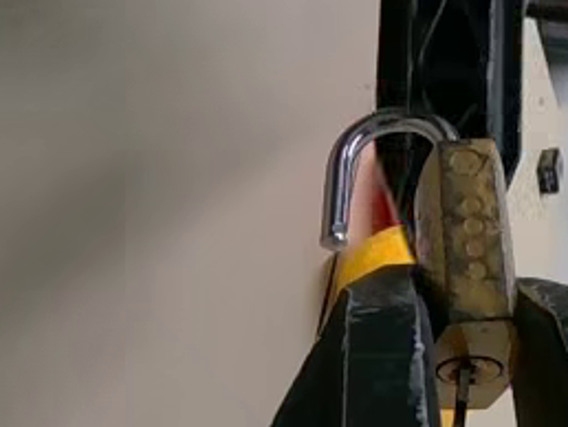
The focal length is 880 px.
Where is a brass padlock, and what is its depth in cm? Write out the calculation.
Pixel: (463, 216)
Edge pixels: (454, 142), (478, 408)
Size in the image = sqrt((478 - 454)^2 + (408 - 142)^2) = 267 px
True size: about 3.6 cm
Distance from the camera = focal length * true size / size in the image = 880 * 3.6 / 267 = 11.9 cm
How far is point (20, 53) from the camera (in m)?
0.202
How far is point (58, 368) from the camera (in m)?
0.207
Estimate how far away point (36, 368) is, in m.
0.200
